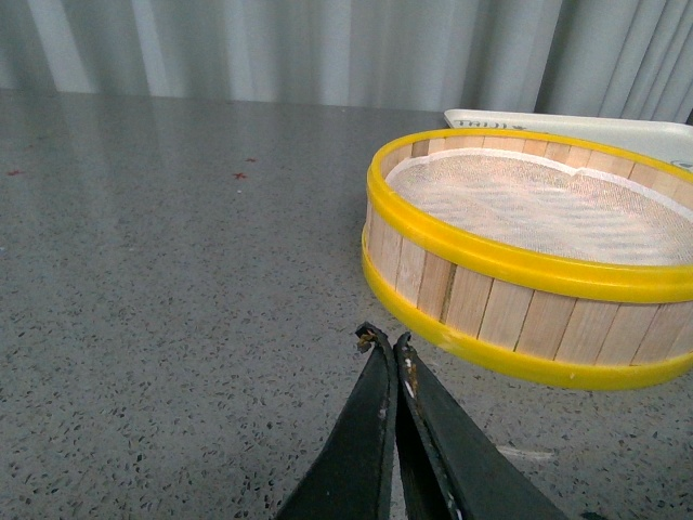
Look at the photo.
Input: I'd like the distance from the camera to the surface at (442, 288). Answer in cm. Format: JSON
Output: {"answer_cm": 21.0}
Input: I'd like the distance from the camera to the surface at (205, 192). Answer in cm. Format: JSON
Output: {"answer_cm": 38.2}
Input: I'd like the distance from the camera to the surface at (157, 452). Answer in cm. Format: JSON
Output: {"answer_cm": 16.6}
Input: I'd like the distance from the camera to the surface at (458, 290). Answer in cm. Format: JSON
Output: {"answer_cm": 20.4}
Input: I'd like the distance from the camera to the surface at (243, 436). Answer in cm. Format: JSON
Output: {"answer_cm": 17.4}
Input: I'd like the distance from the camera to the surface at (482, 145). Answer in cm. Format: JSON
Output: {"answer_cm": 35.6}
